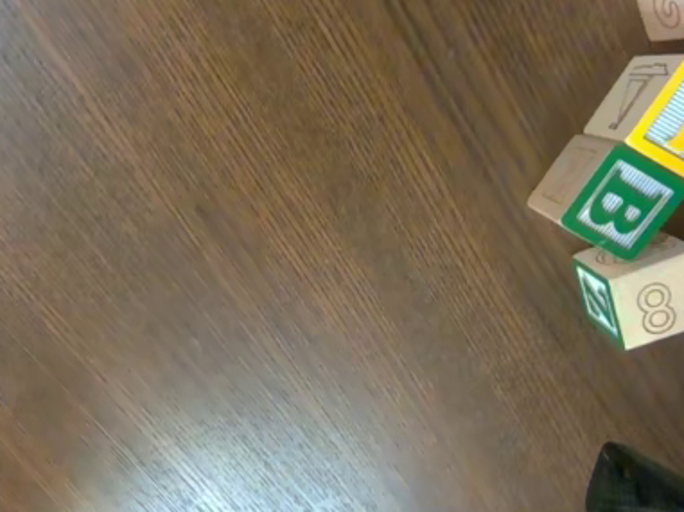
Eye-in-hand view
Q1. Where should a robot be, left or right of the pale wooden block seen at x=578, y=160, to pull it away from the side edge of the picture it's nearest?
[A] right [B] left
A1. [B] left

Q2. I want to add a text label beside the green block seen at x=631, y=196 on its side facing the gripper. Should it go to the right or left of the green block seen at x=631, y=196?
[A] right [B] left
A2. [B] left

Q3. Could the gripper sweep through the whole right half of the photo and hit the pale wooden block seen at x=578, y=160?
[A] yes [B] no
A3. [A] yes

